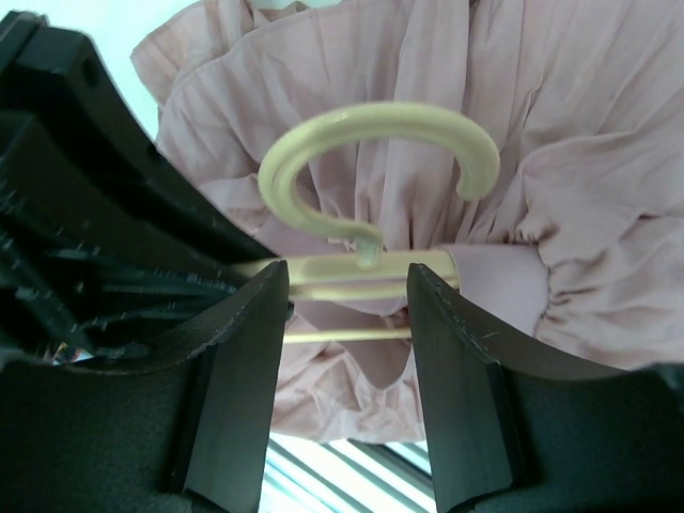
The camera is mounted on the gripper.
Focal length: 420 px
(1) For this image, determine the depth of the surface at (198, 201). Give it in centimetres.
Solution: Estimated at 17.4 cm.
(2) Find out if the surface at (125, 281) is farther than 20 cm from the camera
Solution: no
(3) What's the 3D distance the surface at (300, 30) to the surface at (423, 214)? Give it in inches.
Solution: Just about 7.7 in.
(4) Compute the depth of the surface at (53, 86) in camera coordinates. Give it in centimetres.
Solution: That's 11.9 cm.
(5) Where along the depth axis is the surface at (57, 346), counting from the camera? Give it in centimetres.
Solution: Close to 14.8 cm.
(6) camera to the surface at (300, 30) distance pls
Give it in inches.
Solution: That's 14.8 in.
